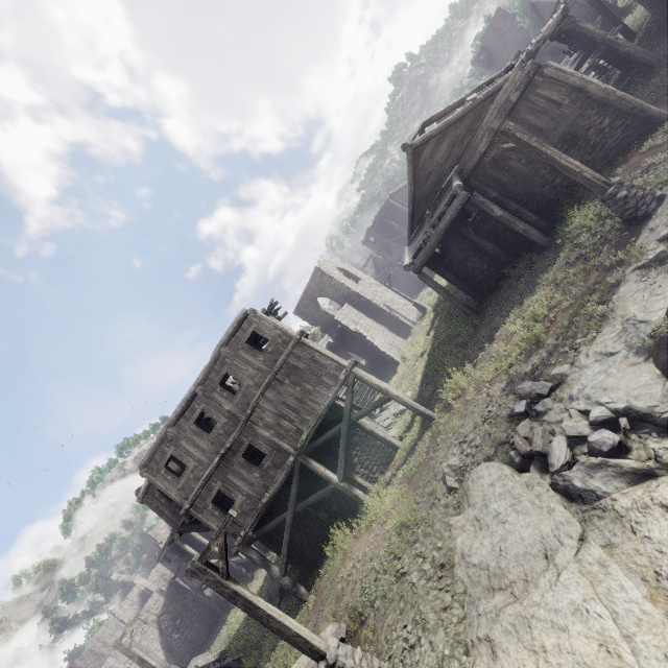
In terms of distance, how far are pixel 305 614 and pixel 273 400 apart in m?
8.70

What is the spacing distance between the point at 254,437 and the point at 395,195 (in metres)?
39.5

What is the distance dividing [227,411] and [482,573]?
1188cm

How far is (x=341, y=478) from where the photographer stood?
49.1 ft

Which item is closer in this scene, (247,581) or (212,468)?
(212,468)

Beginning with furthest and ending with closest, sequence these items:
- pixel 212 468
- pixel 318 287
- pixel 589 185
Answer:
1. pixel 318 287
2. pixel 212 468
3. pixel 589 185

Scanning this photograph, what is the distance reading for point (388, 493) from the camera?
1438cm

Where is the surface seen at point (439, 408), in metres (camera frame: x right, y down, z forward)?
(4.76, 3.35, 15.01)

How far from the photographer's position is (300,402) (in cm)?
1554

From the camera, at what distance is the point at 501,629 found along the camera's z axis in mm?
5578

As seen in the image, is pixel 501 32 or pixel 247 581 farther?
pixel 501 32

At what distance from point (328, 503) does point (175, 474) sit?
7518 mm

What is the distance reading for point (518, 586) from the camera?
6.00 m

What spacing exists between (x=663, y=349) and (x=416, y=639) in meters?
7.96

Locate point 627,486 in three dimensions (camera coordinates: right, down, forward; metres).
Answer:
(5.38, 2.80, 6.11)

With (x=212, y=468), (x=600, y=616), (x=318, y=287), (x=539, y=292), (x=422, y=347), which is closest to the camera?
(x=600, y=616)

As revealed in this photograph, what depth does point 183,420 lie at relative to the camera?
51.4ft

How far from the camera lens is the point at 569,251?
12.5m

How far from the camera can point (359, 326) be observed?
30375 mm

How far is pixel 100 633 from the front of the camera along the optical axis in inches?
2111

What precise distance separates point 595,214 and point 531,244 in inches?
161

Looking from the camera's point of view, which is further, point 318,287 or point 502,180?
point 318,287

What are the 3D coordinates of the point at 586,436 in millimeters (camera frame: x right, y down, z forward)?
(5584, 2277, 7398)
